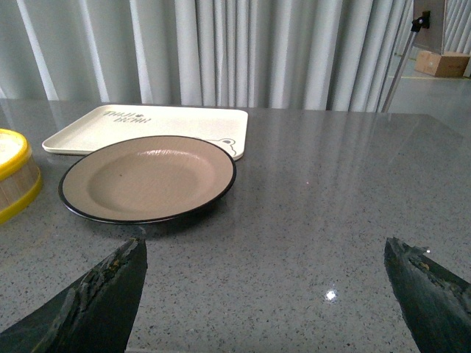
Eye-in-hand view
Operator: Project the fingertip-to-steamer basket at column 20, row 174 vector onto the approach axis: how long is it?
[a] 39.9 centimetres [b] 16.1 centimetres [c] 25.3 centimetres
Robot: [c]
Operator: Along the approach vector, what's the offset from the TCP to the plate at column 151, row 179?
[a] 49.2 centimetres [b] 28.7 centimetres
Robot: [b]
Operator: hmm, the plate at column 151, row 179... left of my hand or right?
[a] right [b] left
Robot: [b]
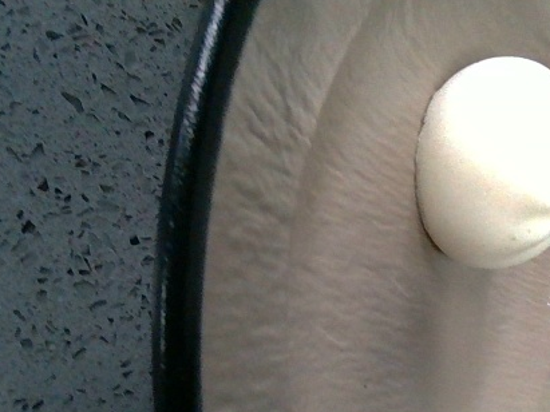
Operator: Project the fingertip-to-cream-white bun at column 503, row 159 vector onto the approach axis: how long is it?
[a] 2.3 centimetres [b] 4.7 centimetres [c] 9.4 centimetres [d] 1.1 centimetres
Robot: [b]
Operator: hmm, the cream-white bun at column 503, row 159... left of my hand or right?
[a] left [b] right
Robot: [b]
